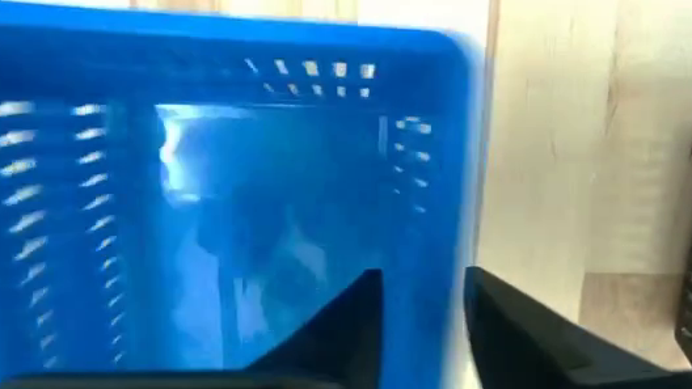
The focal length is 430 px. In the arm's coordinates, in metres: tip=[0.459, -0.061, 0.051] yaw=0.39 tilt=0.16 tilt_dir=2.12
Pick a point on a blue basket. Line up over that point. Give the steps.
Blue basket: pixel (209, 155)
Where the gripper would land: (416, 255)
Gap right in the image ≈ -0.073 m
Gap up in the image ≈ 0.032 m
Image right, in the arm's axes = (cos(yaw), sin(yaw)) = (cos(0.39), sin(0.39)) = (0.925, 0.380)
Image up, in the arm's axes = (-sin(yaw), cos(yaw)) = (-0.380, 0.925)
Move = gap right · image right + gap up · image up = -0.073 · (0.925, 0.380) + 0.032 · (-0.380, 0.925) = (-0.080, 0.002) m
Goal = tip + move = (0.459, -0.061) + (-0.080, 0.002) = (0.379, -0.059) m
Distance to move = √((-0.080)² + 0.002²) = 0.080 m
Lined up before moving (within 0.02 m)? 0.080 ≥ 0.02, so no
